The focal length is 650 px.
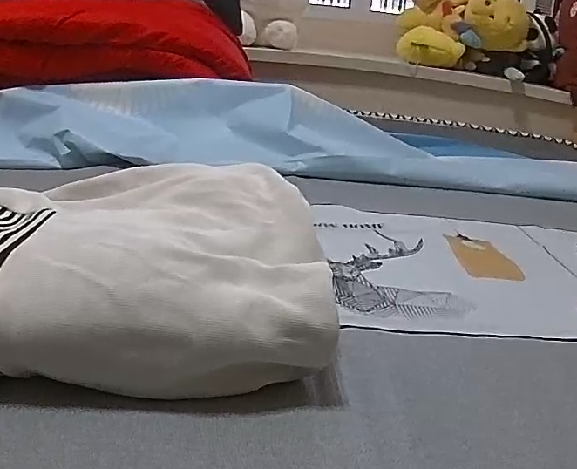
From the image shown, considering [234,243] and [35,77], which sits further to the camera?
[35,77]

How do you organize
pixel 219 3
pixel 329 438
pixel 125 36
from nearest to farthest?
pixel 329 438, pixel 125 36, pixel 219 3

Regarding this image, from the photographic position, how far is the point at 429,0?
5.546ft

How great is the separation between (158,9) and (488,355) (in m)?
0.86

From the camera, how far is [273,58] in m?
1.52

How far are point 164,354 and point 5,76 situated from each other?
32.57 inches

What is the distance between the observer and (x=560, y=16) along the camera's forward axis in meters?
1.65

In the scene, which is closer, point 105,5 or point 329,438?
point 329,438

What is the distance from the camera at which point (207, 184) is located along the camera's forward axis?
50.2 cm

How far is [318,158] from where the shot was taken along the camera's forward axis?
95.0 cm

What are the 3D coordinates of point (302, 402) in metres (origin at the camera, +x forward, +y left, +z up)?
(0.397, -0.009, -0.104)

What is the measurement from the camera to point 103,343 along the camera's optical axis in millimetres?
362

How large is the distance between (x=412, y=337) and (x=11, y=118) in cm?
78.3

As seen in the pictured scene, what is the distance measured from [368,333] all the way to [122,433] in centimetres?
21.3

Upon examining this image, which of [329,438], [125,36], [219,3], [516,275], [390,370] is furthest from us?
[219,3]

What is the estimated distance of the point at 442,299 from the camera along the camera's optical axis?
56.4 centimetres

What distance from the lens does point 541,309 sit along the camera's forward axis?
56.0 centimetres

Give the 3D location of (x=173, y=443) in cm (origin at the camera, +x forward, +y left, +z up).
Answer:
(34.7, 6.4, -11.5)

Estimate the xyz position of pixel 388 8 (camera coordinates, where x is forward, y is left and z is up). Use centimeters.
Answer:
(233.9, -37.0, 85.6)

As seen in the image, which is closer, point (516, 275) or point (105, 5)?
point (516, 275)

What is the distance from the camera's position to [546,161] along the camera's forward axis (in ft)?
3.90

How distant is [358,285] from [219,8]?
854 millimetres

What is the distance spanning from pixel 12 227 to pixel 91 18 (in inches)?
26.21
